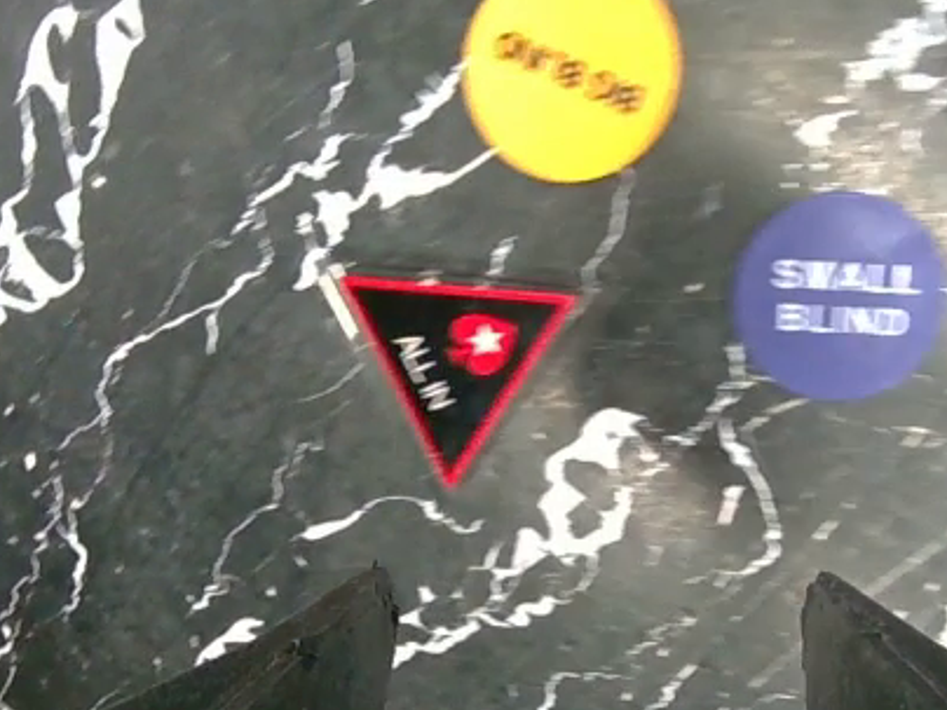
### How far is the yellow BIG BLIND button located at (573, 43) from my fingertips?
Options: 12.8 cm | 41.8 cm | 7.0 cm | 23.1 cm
12.8 cm

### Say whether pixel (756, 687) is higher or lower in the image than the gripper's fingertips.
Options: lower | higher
lower

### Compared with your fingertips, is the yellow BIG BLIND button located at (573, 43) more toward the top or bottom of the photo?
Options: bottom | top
top

